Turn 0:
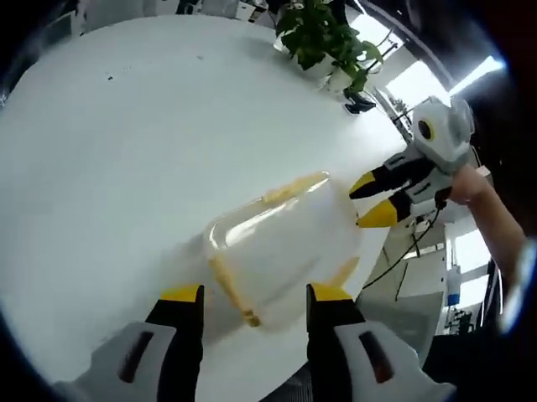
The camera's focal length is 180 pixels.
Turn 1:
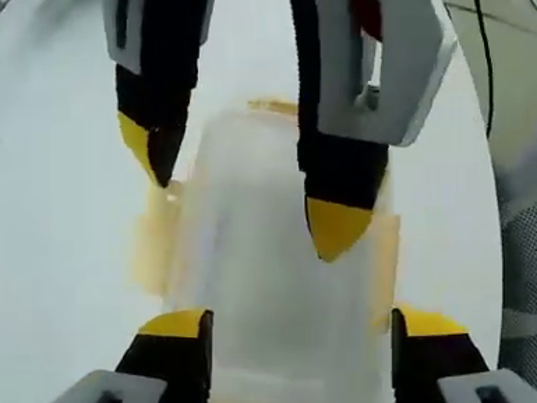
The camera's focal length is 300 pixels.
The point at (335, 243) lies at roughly 3.8 inches from the camera.
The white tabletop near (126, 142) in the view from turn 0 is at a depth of 6.8 inches.
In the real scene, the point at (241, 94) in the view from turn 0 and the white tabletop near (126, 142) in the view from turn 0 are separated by 9.0 inches, point to point.
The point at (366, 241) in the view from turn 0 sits 12.5 inches from the camera.
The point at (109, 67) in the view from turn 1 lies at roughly 11.7 inches from the camera.
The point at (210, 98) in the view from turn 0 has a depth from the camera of 10.3 inches.
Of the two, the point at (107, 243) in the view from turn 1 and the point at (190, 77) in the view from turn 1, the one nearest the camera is the point at (190, 77) in the view from turn 1.
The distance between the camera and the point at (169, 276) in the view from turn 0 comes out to 6.1 inches.
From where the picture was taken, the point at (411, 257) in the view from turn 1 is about 7.9 inches away.
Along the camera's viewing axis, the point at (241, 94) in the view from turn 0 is 11.8 inches out.
